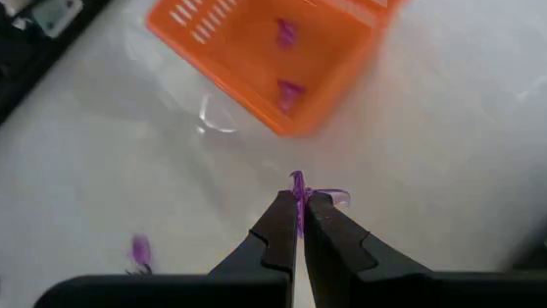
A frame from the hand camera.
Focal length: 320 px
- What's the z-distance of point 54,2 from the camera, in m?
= 0.336
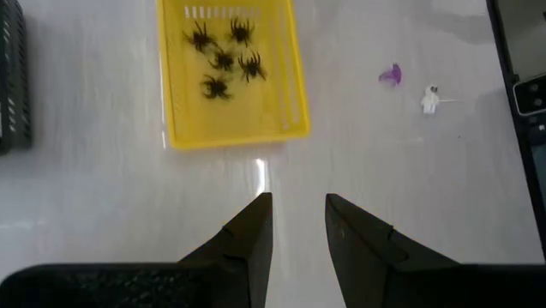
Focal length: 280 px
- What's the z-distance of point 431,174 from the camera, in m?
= 0.317
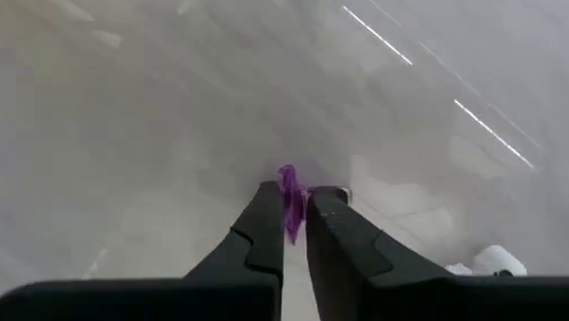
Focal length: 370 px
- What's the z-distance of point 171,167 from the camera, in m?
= 0.097
